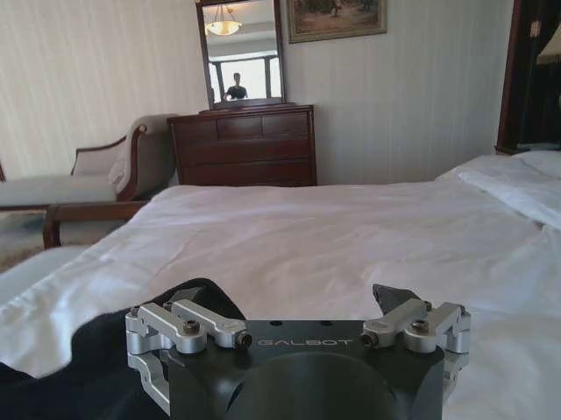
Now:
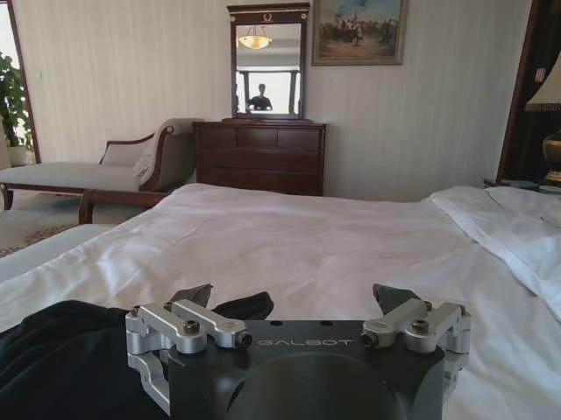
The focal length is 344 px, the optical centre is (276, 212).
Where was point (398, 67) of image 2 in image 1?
[383, 36]
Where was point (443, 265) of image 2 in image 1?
[524, 263]
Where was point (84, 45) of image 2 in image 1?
[35, 44]
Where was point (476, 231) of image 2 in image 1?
[538, 209]
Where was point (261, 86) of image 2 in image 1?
[236, 75]
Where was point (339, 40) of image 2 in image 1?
[317, 12]
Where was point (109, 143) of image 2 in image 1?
[78, 151]
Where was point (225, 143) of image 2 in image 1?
[206, 138]
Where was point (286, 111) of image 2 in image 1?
[265, 98]
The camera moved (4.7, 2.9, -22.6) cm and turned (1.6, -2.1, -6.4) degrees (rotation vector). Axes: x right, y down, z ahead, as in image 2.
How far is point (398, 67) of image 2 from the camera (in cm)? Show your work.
In image 1: (383, 36)
Lens distortion: small
Corrected for the turn = (383, 36) rotated by (-1.6, 2.1, 6.4) degrees = (414, 59)
Disparity in x = 414 - 398 = 16 px
Pixels from centre = 414 - 276 = 138 px
Depth = (focal length · move right - pixels from centre · move ahead) / disparity = (344 · 4.7 - 138 · (-22.6)) / 16 = (1616.8 - (-3118.8)) / 16 = 4735.6 / 16 = 296.0 cm
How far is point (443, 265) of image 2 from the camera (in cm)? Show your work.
In image 1: (524, 263)
Lens distortion: small
Corrected for the turn = (524, 263) rotated by (-1.6, 2.1, 6.4) degrees = (537, 303)
Disparity in x = 537 - 443 = 94 px
Pixels from centre = 537 - 276 = 261 px
Depth = (focal length · move right - pixels from centre · move ahead) / disparity = (344 · 4.7 - 261 · (-22.6)) / 94 = (1616.8 - (-5898.6)) / 94 = 7515.4 / 94 = 80.0 cm
